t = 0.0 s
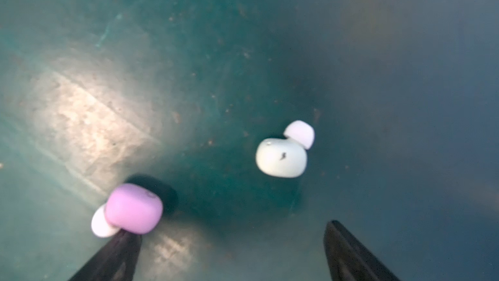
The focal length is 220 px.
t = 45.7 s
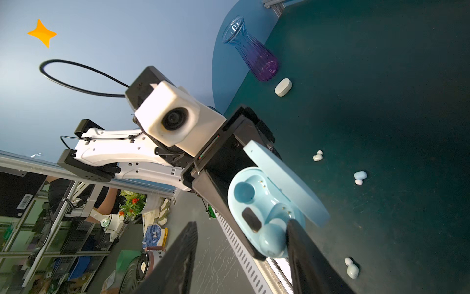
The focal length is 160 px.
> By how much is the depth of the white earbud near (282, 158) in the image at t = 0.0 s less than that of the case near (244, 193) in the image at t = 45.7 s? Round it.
1 inch
